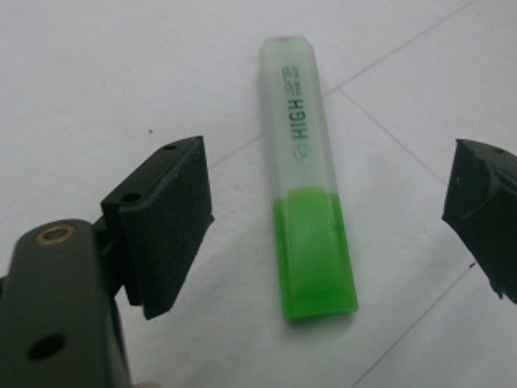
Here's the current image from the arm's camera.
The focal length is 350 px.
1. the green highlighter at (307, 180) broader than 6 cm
No
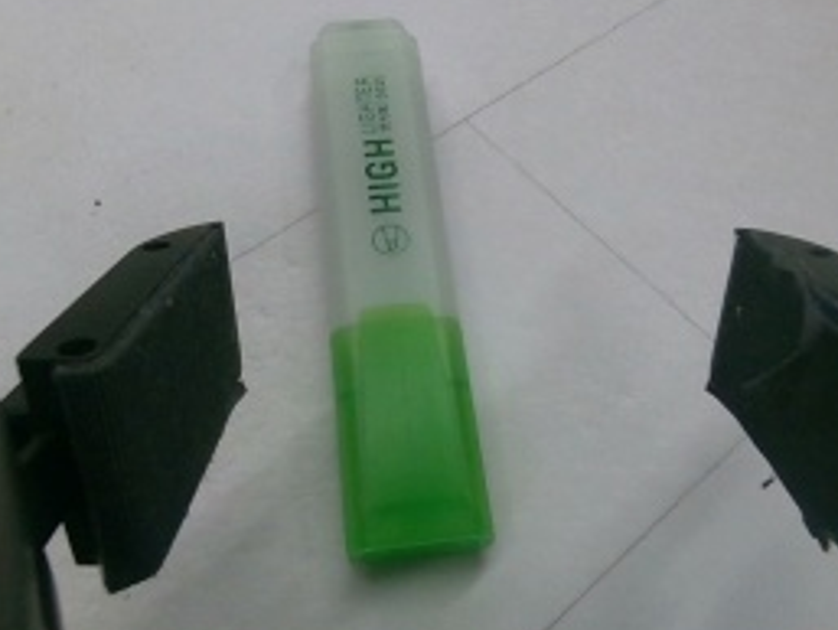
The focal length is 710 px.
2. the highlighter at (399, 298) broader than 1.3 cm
Yes
